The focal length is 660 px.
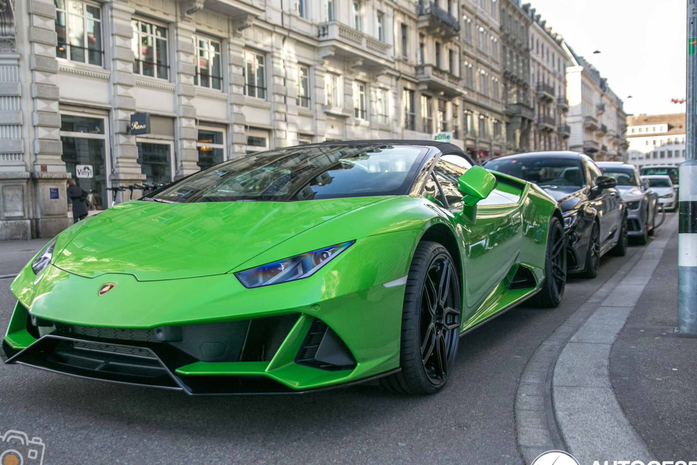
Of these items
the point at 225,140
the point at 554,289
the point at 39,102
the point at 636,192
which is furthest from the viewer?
the point at 225,140

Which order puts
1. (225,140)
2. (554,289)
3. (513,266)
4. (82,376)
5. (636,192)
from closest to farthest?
(82,376) < (513,266) < (554,289) < (636,192) < (225,140)

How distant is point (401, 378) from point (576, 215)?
4278 millimetres

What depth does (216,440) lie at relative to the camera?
249 centimetres

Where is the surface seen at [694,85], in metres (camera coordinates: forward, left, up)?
(4.48, -2.30, 0.98)

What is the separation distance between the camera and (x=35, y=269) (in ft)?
9.74

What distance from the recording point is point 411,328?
2.82 meters

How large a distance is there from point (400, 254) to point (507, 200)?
1948 mm

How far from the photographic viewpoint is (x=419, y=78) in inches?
1349

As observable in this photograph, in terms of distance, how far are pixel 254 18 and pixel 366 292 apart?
20340 mm

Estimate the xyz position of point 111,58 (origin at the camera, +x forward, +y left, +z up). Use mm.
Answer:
(17025, 6175, 4517)

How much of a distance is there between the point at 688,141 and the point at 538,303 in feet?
5.48

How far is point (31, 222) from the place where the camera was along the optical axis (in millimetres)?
15357

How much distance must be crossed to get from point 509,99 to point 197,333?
53.9 meters

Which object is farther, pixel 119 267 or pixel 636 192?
pixel 636 192

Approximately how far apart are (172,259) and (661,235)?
42.4ft

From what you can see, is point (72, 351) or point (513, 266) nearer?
point (72, 351)

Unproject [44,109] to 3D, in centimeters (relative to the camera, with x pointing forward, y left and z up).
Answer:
(1523, 712, 288)

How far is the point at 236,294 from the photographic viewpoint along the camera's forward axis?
93.7 inches

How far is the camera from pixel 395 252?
2773 millimetres

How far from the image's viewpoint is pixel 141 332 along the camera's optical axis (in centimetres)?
237

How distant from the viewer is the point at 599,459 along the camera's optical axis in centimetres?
237

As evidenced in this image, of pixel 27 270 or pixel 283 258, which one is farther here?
pixel 27 270
